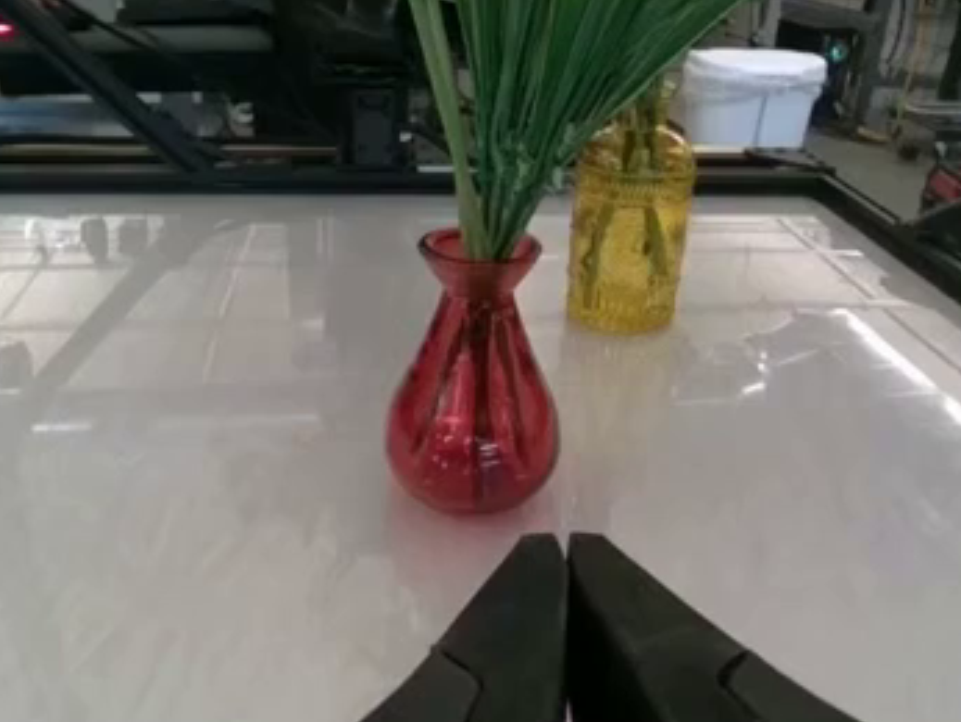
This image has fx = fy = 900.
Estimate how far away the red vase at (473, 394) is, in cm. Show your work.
Real span ~ 9.5 cm
Opposite edges: (473, 259), (473, 515)
Span in pixels = 515 - 259 = 256 px
Distance from the camera = focal length * real span / span in pixels = 900 * 9.5 / 256 = 33.4 cm
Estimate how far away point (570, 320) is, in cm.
51.7
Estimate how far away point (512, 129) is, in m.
0.27
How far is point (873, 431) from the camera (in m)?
0.42
